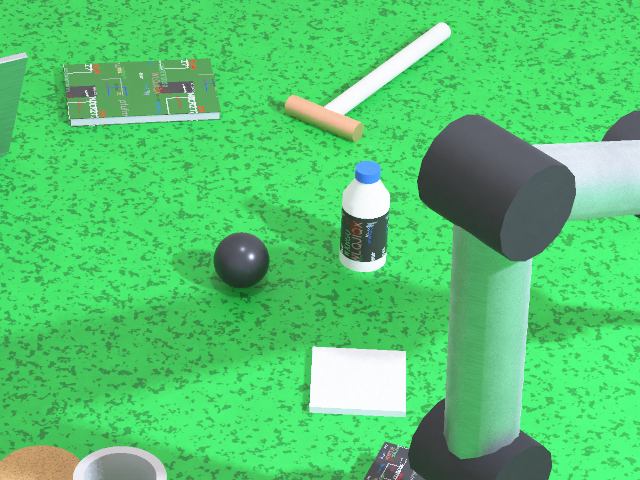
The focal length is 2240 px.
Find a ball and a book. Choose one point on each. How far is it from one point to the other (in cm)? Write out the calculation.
Ball: at (241, 260), depth ≈ 263.1 cm
Book: at (141, 92), depth ≈ 299.7 cm
Offset in the image plane ≈ 26.5 cm
Depth offset = 299.7 - 263.1 = 36.6 cm
Total distance = √(offset in the image plane² + depth offset²) = √(26.5² + 36.6²) = 45.2 cm
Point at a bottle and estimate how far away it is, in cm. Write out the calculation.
Pixel: (364, 220)
Edge pixels: (361, 271), (368, 161)
Size in the image = √((368 - 361)² + (271 - 161)²) = 110 px
Actual size ≈ 13.9 cm
Distance from the camera = focal length × actual size / size in the image = 2240 × 13.9 / 110 = 283.1 cm
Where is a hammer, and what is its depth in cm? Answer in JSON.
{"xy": [364, 88], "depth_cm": 300.8}
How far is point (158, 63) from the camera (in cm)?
305.8
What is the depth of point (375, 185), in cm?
265.8
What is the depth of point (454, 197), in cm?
200.3
